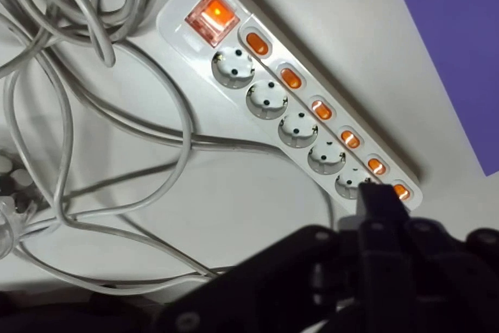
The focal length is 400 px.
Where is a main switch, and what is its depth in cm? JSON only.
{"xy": [212, 18], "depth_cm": 33.7}
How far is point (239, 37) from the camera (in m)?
0.346
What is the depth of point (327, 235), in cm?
12.0
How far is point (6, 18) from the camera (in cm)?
36.0
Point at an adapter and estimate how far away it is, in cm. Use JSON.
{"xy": [298, 101], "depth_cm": 37.3}
